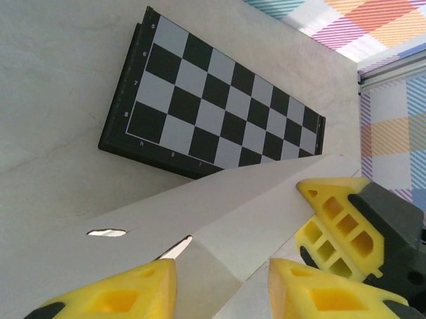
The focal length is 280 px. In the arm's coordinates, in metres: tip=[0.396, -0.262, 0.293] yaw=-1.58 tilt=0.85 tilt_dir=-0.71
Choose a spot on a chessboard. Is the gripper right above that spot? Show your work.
Chessboard: pixel (210, 119)
Spot straight below the gripper: (204, 268)
Error right in the picture ≈ 0.144 m
Error up in the picture ≈ 0.144 m
Picture right, in the arm's axes = (cos(yaw), sin(yaw)) = (cos(-1.58), sin(-1.58)) = (-0.009, -1.000)
Picture up, in the arm's axes = (-sin(yaw), cos(yaw)) = (1.000, -0.009)
Move = error right × picture right + error up × picture up = 0.144 × (-0.009, -1.000) + 0.144 × (1.000, -0.009) = (0.143, -0.145) m
New position = tip + move = (0.396, -0.262) + (0.143, -0.145) = (0.539, -0.407) m
Distance to move = √(0.143² + (-0.145)²) = 0.204 m
Lined up (within 0.02 m)? 0.204 ≥ 0.02, so no
